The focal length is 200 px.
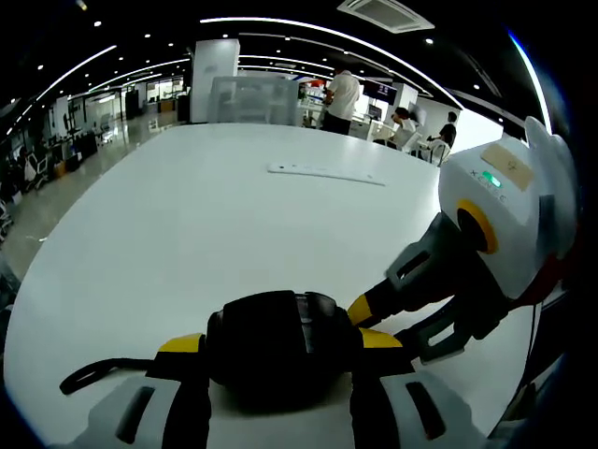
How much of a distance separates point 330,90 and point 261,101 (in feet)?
6.668

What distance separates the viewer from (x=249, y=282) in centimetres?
18.9

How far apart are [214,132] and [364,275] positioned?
0.675 m

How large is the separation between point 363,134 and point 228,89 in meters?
3.391

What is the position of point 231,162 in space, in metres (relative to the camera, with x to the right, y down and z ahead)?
(-0.127, -0.162, 0.404)

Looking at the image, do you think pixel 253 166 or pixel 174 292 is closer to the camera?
pixel 174 292

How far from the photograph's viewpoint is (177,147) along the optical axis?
1.516 feet

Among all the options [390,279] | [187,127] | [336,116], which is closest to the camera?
[390,279]

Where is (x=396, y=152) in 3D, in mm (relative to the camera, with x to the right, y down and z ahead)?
(593, -463, 908)

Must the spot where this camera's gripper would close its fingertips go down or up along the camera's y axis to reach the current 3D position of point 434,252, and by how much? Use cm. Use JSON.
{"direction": "up", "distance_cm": 4.8}

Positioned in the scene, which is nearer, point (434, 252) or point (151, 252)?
point (434, 252)

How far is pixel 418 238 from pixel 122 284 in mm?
429

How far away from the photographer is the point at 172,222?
0.768ft

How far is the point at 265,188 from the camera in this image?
332 mm

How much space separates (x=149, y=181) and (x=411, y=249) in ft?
1.378

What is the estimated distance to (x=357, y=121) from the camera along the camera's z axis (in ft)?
10.770

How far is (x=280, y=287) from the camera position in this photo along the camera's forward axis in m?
0.191

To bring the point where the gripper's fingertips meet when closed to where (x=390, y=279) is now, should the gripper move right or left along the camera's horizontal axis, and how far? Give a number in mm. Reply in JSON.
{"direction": "right", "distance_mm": 72}

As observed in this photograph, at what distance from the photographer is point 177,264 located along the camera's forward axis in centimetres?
18.8

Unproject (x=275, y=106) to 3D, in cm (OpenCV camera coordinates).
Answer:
(-7.2, -68.8, 89.1)

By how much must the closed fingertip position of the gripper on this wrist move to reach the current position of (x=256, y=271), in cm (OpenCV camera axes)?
(-3.7, -2.2, 8.5)

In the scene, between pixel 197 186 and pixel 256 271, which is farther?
pixel 197 186

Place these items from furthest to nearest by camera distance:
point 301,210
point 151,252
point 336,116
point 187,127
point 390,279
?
point 336,116, point 187,127, point 301,210, point 151,252, point 390,279

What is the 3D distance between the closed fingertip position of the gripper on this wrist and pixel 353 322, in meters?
0.052

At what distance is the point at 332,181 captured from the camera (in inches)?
15.68

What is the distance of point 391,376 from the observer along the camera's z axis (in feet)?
0.177

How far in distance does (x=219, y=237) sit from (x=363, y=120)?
4196 millimetres
